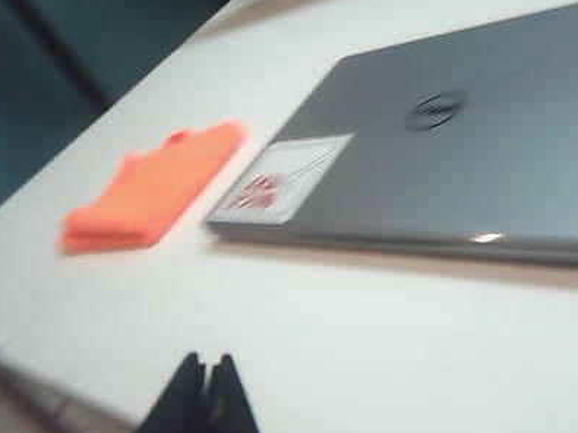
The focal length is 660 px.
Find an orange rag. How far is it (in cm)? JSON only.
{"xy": [155, 185], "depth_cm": 64.2}
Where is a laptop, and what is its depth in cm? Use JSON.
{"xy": [539, 136], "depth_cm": 36.2}
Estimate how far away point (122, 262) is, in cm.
57.5
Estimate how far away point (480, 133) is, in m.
0.395
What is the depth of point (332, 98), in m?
0.556
